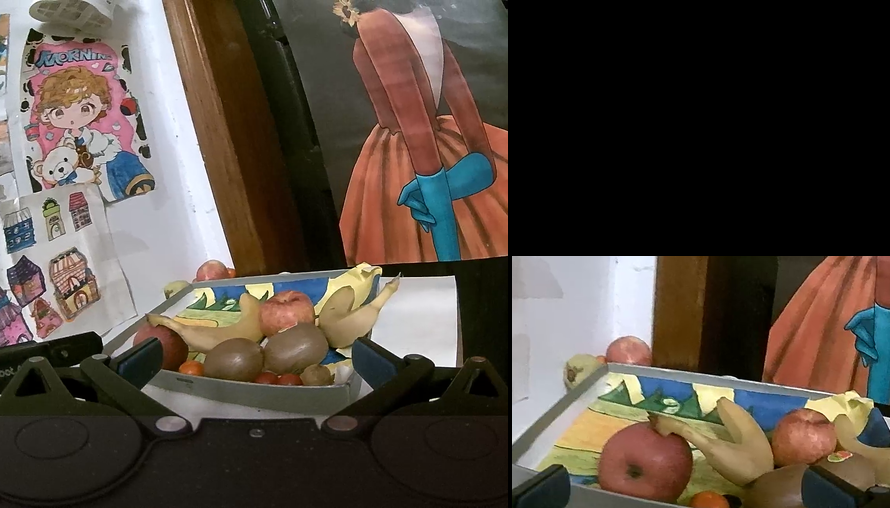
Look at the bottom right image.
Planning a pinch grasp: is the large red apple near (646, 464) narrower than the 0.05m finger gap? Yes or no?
No.
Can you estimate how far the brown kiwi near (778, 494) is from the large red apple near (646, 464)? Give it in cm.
9.5
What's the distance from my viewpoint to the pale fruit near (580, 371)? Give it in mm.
448
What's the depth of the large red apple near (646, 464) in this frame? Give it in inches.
9.7
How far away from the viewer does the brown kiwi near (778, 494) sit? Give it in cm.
24.0
